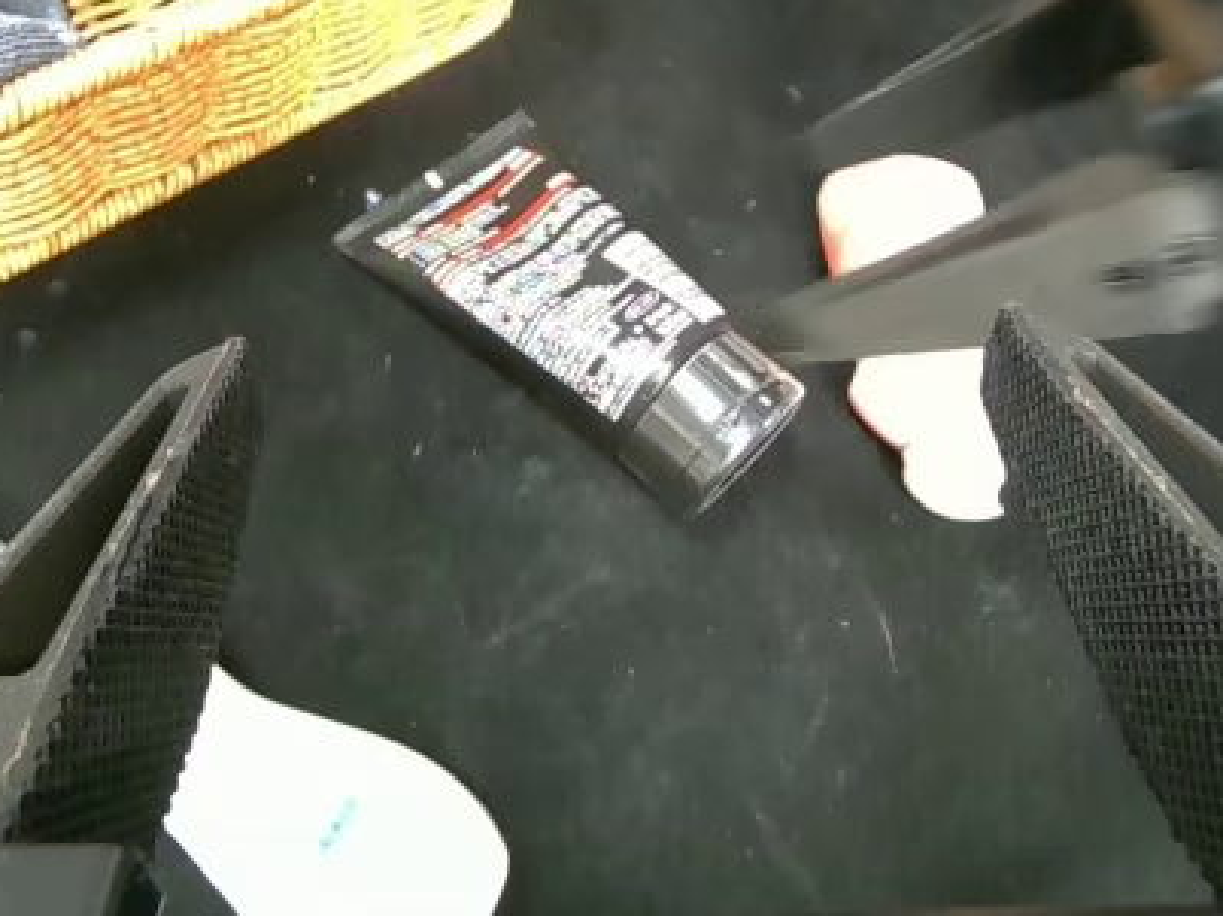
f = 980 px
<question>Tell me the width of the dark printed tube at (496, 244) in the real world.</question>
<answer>5.1 centimeters.</answer>
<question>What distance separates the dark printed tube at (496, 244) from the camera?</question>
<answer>27.4 centimeters.</answer>
